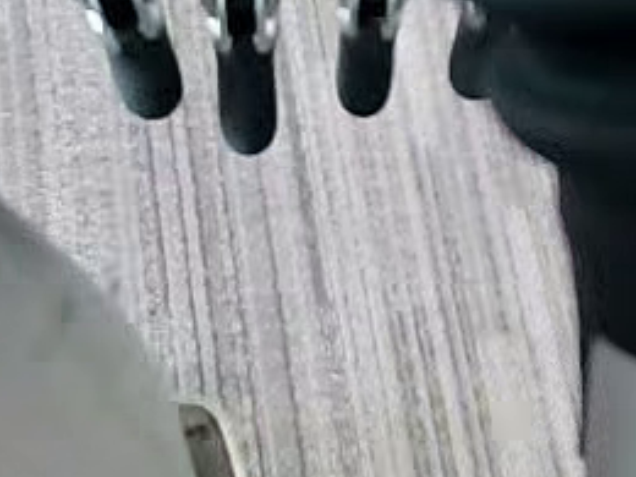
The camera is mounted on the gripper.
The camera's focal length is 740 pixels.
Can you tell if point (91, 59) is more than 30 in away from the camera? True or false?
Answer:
false
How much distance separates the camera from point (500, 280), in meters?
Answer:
Somewhere near 0.511 m.
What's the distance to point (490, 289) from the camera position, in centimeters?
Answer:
It's 50.6 cm away.
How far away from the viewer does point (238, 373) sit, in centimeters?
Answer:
Its depth is about 44.4 cm.
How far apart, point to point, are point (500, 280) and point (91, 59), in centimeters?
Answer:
Close to 31.0 cm.
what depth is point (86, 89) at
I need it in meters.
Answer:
I'd say 0.475 m.
